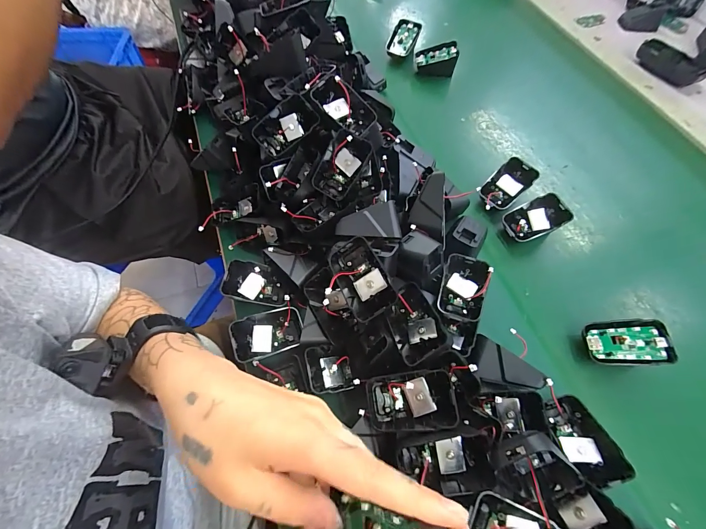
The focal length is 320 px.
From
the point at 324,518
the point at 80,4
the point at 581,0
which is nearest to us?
the point at 324,518

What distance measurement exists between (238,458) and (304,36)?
1.508 feet

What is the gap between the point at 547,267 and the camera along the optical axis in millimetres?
396

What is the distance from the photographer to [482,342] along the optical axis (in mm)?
298

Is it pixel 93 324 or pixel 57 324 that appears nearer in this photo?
pixel 57 324

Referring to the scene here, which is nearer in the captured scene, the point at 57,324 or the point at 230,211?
the point at 57,324

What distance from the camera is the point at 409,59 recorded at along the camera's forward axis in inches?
21.86

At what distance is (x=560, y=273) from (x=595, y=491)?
24.1cm

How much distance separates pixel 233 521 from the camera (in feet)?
1.137

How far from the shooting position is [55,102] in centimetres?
49.2

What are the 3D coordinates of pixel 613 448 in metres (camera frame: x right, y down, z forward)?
(0.219, 0.155, 0.267)

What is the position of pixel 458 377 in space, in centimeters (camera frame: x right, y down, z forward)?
(9.3, 10.1, 28.2)

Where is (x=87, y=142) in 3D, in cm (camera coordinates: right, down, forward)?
(-42.3, -19.5, 50.6)

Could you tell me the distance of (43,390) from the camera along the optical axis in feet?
0.618

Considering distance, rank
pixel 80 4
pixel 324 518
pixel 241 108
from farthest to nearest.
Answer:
pixel 80 4
pixel 241 108
pixel 324 518

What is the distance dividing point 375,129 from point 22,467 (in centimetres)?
38.6

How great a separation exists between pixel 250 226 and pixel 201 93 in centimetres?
25.3

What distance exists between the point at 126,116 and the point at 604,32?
0.934 metres

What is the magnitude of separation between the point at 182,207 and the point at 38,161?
0.618 feet

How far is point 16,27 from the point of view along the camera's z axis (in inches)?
11.49

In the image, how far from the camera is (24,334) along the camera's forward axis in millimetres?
196

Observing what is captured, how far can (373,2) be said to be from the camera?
0.740m

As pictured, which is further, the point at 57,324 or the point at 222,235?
the point at 222,235
